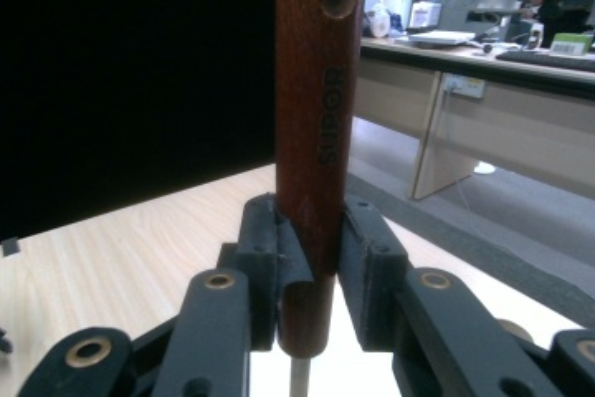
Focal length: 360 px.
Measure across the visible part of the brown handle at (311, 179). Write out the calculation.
Actual size ≈ 1.7 cm
Edges: (276, 179), (344, 179)
Apparent size = 344 - 276 = 68 px
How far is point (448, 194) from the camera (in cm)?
222.7
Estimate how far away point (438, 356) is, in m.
0.057
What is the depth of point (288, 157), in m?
0.089
